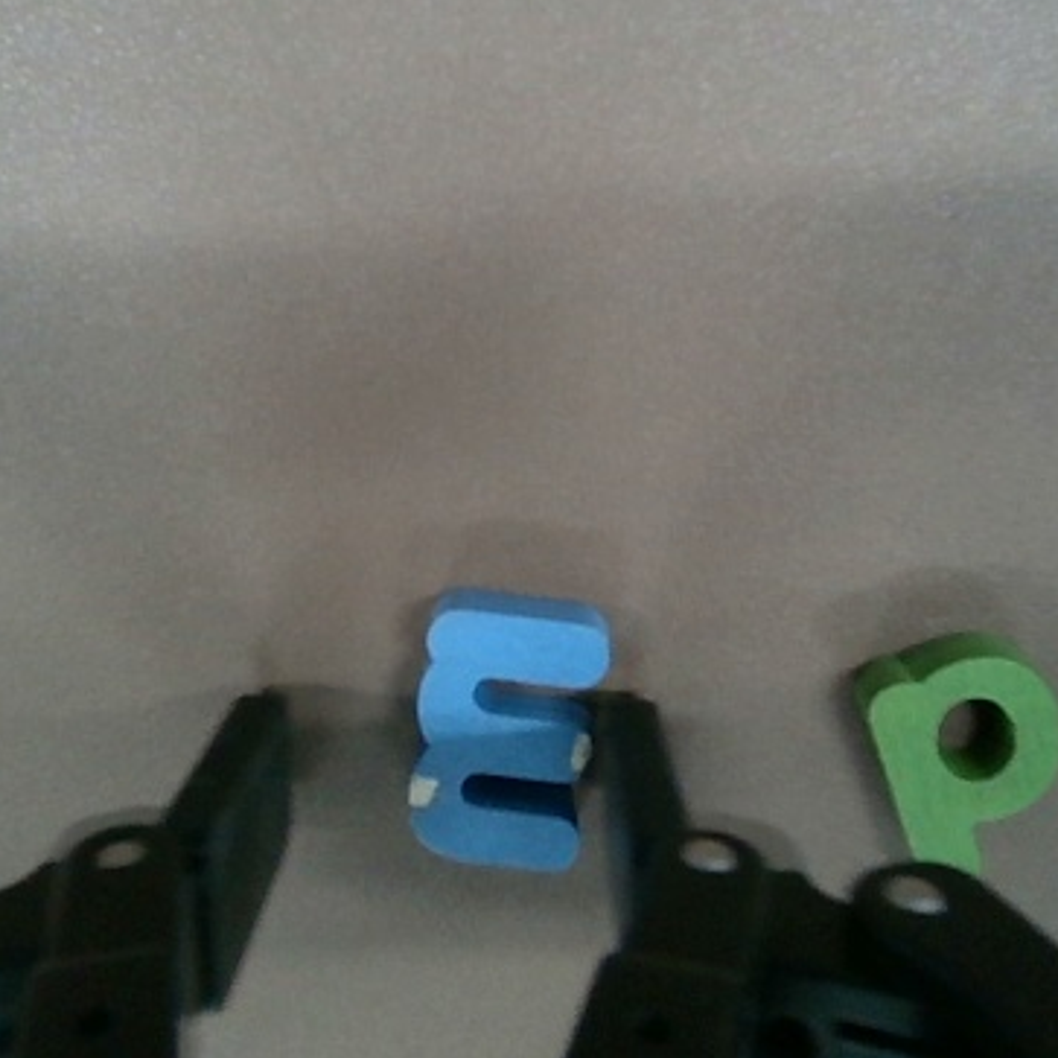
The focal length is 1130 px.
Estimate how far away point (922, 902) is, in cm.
10.6
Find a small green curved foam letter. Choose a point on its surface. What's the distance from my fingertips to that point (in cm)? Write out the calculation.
Where the fingertips would meet: at (442, 801), depth ≈ 16.4 cm
Small green curved foam letter: at (974, 782), depth ≈ 14.7 cm
Forward = object depth - fingertip depth = 14.7 - 16.4 = -1.7 cm
Right of the fingertips ≈ 7.1 cm
Down from the fingertips ≈ -0.9 cm
Distance = √(forward² + right² + down²) = √((-1.7)² + 7.1² + (-0.9)²) = 7.4 cm
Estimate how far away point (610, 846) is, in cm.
14.5
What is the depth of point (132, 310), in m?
0.147
